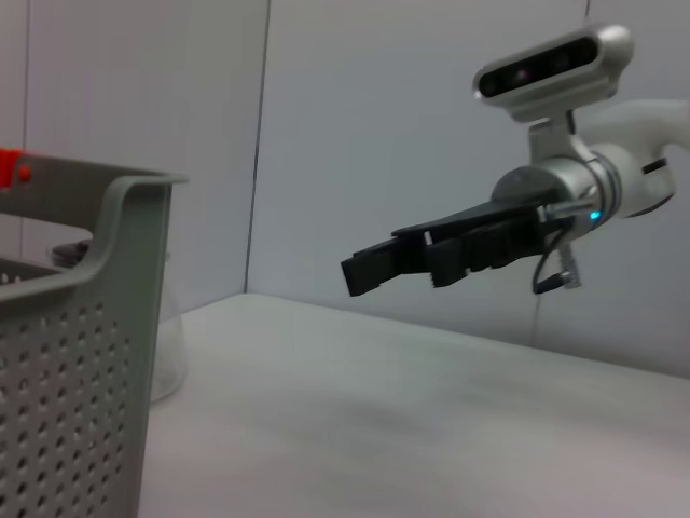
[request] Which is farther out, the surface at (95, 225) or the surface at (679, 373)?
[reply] the surface at (679, 373)
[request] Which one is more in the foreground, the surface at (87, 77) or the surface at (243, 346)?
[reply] the surface at (87, 77)
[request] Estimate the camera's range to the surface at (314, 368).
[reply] 64.2 cm
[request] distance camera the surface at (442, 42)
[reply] 80.0 cm
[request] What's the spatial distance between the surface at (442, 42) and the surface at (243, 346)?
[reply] 43.6 cm
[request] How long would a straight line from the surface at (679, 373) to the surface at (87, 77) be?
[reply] 71.4 cm
